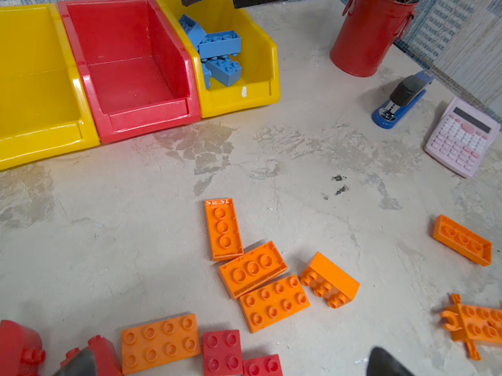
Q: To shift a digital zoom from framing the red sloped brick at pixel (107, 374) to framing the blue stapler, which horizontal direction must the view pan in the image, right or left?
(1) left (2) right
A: (2)
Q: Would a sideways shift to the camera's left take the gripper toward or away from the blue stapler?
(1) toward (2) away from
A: (2)
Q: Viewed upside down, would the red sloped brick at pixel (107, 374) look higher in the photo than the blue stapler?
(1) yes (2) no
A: (1)
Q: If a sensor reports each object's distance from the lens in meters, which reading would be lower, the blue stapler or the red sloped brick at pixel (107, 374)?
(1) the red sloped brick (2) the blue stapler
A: (1)
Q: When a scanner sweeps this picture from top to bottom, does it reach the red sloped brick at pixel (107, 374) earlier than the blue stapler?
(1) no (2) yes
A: (1)
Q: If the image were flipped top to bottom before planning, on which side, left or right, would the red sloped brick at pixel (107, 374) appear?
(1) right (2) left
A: (2)
